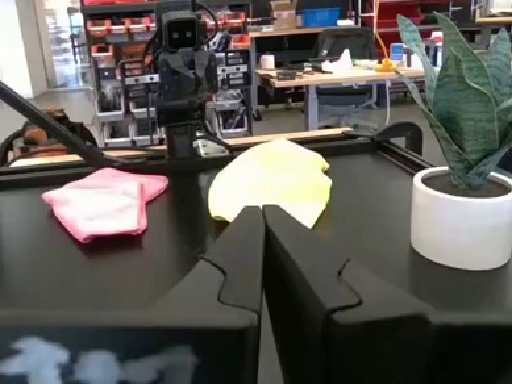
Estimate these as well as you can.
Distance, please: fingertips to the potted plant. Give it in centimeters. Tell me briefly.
approx 34.0 cm
